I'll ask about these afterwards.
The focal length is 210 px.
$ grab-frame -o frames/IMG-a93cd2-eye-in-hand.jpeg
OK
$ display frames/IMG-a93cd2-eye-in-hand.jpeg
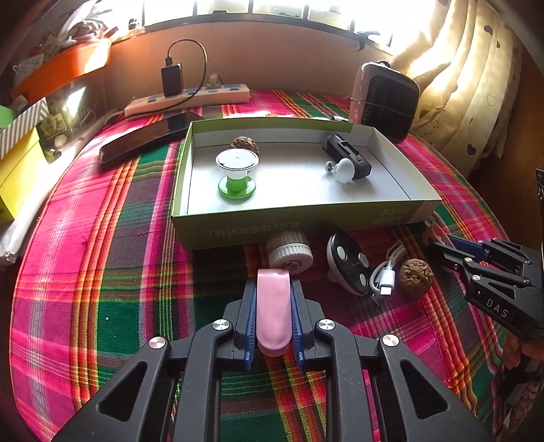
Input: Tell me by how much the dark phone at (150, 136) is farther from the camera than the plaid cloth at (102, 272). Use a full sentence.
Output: The additional distance from the camera to the dark phone at (150, 136), beyond the plaid cloth at (102, 272), is 10.6 cm.
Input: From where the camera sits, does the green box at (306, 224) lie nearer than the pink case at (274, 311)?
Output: No
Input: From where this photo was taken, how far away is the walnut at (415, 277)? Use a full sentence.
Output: From the lens, the walnut at (415, 277) is about 12.1 cm away.
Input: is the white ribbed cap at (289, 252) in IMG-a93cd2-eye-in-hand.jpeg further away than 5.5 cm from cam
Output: Yes
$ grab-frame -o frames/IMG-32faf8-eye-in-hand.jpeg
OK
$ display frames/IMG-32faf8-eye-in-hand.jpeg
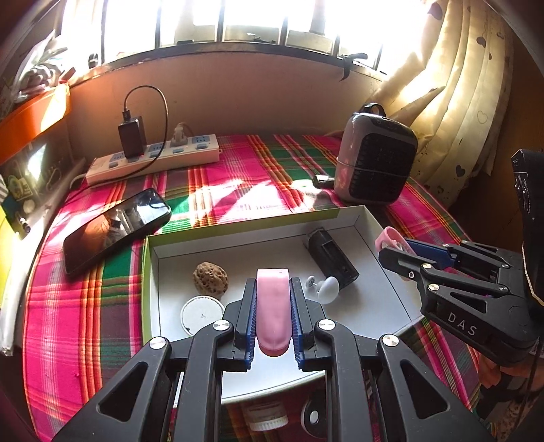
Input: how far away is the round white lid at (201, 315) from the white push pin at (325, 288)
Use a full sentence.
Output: The direct distance between the white push pin at (325, 288) and the round white lid at (201, 315) works out to 10.1 cm.
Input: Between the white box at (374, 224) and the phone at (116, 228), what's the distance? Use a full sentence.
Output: Measured point to point, the white box at (374, 224) and the phone at (116, 228) are 30.4 cm apart.
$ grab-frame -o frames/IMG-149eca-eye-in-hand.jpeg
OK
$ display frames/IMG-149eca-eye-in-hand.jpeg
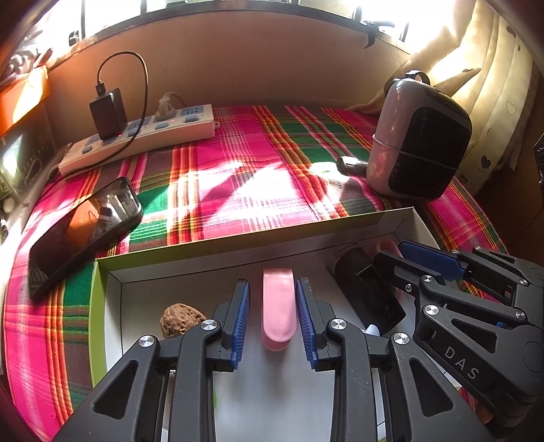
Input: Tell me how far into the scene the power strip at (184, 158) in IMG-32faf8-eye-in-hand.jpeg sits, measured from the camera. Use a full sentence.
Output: The power strip at (184, 158) in IMG-32faf8-eye-in-hand.jpeg sits 30.8 cm from the camera.
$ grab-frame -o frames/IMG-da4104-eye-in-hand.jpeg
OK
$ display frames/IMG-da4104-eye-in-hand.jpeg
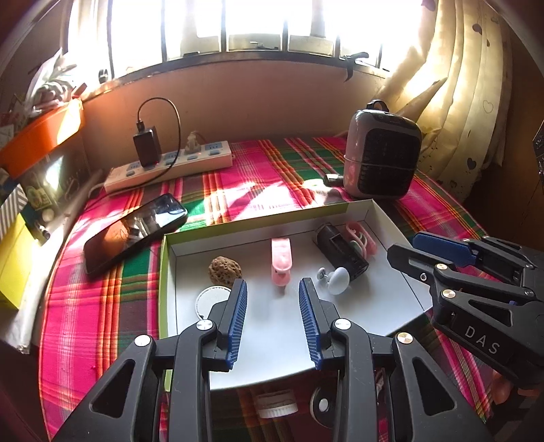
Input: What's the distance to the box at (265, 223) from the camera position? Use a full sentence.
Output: From where the picture was taken, the box at (265, 223) is about 21.4 cm away.
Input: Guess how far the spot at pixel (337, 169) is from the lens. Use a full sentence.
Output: The picture puts the spot at pixel (337, 169) at a depth of 36.6 cm.
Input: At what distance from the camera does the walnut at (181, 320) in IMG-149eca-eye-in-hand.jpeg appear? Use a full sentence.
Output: By my estimate, the walnut at (181, 320) in IMG-149eca-eye-in-hand.jpeg is 9.0 cm from the camera.
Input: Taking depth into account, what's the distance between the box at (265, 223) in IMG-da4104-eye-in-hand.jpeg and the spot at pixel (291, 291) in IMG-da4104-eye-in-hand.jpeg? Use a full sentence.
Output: The box at (265, 223) in IMG-da4104-eye-in-hand.jpeg and the spot at pixel (291, 291) in IMG-da4104-eye-in-hand.jpeg are 7.3 cm apart.
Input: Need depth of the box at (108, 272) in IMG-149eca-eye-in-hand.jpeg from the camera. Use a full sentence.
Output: The z-distance from the camera to the box at (108, 272) in IMG-149eca-eye-in-hand.jpeg is 10.6 cm.
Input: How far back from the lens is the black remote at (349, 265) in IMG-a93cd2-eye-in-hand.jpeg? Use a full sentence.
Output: Along the camera's viewing axis, the black remote at (349, 265) in IMG-a93cd2-eye-in-hand.jpeg is 12.2 cm out.
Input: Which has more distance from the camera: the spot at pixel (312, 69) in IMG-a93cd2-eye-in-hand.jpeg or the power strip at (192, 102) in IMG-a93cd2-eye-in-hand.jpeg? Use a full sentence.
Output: Ranking the power strip at (192, 102) in IMG-a93cd2-eye-in-hand.jpeg and the spot at pixel (312, 69) in IMG-a93cd2-eye-in-hand.jpeg by depth, the farther comes out as the spot at pixel (312, 69) in IMG-a93cd2-eye-in-hand.jpeg.
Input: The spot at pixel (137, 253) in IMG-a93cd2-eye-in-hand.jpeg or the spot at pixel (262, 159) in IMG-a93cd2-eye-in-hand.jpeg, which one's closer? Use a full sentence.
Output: Between the spot at pixel (137, 253) in IMG-a93cd2-eye-in-hand.jpeg and the spot at pixel (262, 159) in IMG-a93cd2-eye-in-hand.jpeg, the nearer to the camera turns out to be the spot at pixel (137, 253) in IMG-a93cd2-eye-in-hand.jpeg.
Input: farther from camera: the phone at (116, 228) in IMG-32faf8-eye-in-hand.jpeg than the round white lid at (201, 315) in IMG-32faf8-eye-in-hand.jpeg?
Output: Yes
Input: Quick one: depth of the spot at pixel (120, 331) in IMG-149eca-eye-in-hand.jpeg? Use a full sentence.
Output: Measured from the camera, the spot at pixel (120, 331) in IMG-149eca-eye-in-hand.jpeg is 10.1 cm away.
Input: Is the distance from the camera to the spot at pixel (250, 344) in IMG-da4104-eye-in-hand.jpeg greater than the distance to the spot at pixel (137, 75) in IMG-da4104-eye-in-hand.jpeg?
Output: No
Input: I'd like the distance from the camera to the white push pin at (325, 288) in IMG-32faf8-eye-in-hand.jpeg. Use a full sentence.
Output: The white push pin at (325, 288) in IMG-32faf8-eye-in-hand.jpeg has a depth from the camera of 16.8 cm.
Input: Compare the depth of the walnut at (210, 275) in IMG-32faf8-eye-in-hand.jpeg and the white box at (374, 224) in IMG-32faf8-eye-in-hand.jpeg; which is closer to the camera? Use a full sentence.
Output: Of the walnut at (210, 275) in IMG-32faf8-eye-in-hand.jpeg and the white box at (374, 224) in IMG-32faf8-eye-in-hand.jpeg, the one in front from the camera's view is the walnut.
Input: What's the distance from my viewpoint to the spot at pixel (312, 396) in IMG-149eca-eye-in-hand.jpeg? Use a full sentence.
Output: The camera depth at the spot at pixel (312, 396) in IMG-149eca-eye-in-hand.jpeg is 9.4 cm.
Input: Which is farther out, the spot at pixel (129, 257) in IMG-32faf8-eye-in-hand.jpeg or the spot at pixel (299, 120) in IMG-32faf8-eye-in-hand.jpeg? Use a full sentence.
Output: Between the spot at pixel (129, 257) in IMG-32faf8-eye-in-hand.jpeg and the spot at pixel (299, 120) in IMG-32faf8-eye-in-hand.jpeg, the object deeper in the scene is the spot at pixel (299, 120) in IMG-32faf8-eye-in-hand.jpeg.
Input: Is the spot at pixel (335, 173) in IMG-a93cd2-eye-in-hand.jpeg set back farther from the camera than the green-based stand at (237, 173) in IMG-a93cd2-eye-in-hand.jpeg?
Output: Yes
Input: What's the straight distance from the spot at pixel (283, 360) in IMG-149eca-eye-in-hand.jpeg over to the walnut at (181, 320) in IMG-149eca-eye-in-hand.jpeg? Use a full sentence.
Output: The spot at pixel (283, 360) in IMG-149eca-eye-in-hand.jpeg and the walnut at (181, 320) in IMG-149eca-eye-in-hand.jpeg sit about 6.3 cm from each other.
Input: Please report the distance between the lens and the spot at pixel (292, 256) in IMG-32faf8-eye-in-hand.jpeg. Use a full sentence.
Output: Looking through the camera, the spot at pixel (292, 256) in IMG-32faf8-eye-in-hand.jpeg is about 21.4 cm away.
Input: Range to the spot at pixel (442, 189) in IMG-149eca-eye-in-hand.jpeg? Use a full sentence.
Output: The depth of the spot at pixel (442, 189) in IMG-149eca-eye-in-hand.jpeg is 18.0 cm.
